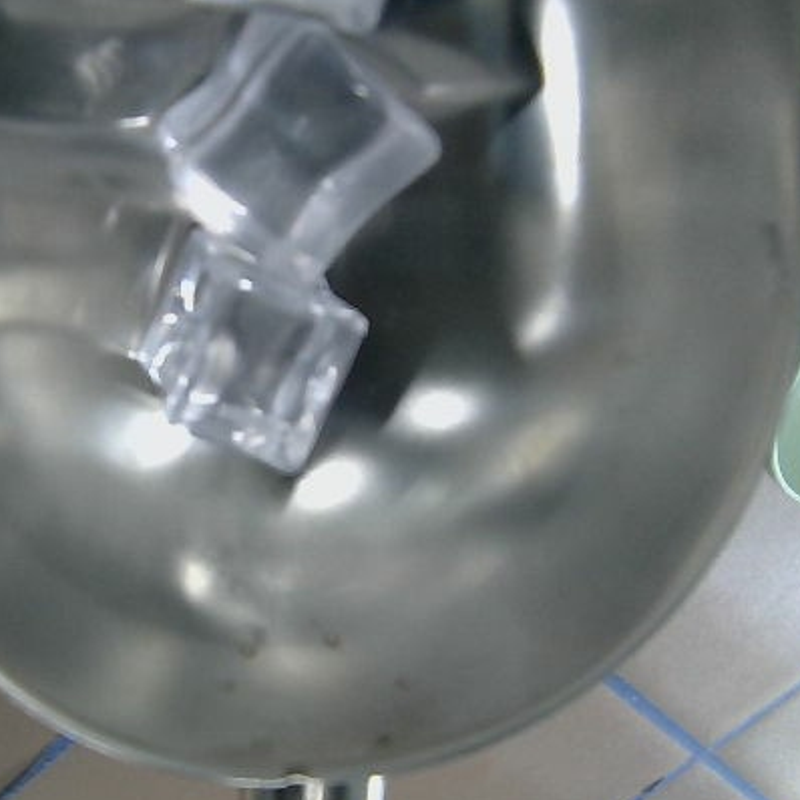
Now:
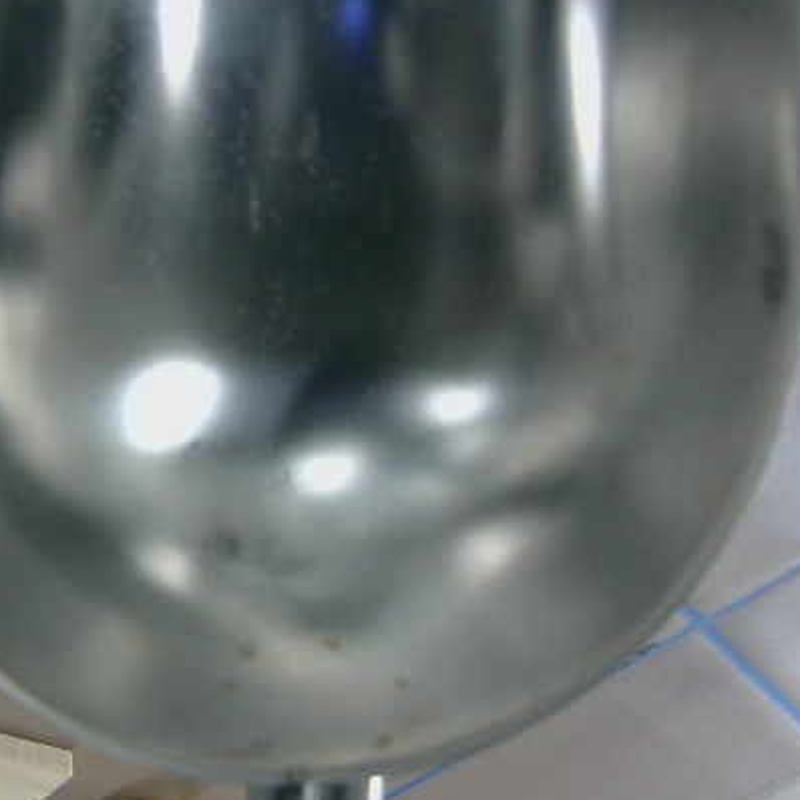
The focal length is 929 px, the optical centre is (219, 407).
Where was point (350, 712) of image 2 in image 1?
moved
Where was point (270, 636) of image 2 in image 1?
moved
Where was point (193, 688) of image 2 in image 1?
moved
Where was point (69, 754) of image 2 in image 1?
out of view
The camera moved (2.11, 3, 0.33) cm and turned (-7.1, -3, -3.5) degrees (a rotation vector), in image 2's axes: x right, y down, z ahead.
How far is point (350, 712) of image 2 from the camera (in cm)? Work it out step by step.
In image 1: it moved, so can't triangulate
Depth ≈ 11.1 cm
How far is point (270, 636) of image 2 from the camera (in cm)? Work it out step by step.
In image 1: it moved, so can't triangulate
Depth ≈ 11.6 cm
